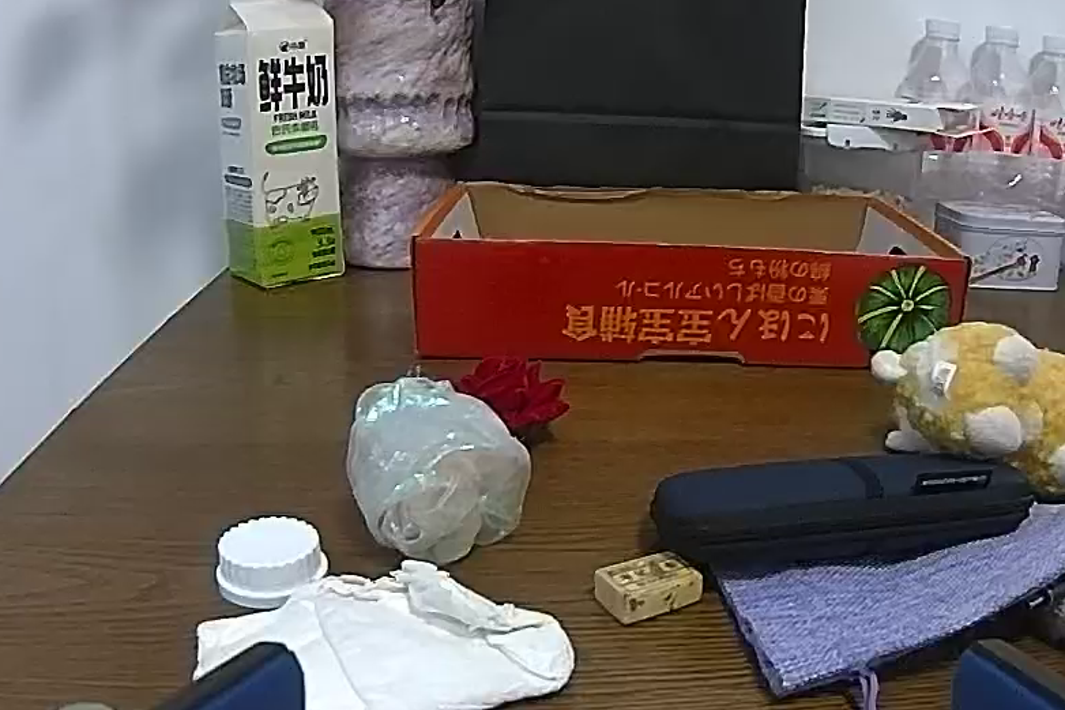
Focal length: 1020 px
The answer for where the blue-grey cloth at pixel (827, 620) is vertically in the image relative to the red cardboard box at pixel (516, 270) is down.
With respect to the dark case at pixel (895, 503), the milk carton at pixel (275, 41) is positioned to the left in the frame.
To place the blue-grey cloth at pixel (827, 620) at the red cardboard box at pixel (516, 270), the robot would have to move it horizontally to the left in the image.
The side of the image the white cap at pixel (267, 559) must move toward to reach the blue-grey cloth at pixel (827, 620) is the right.
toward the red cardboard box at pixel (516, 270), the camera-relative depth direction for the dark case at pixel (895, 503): farther
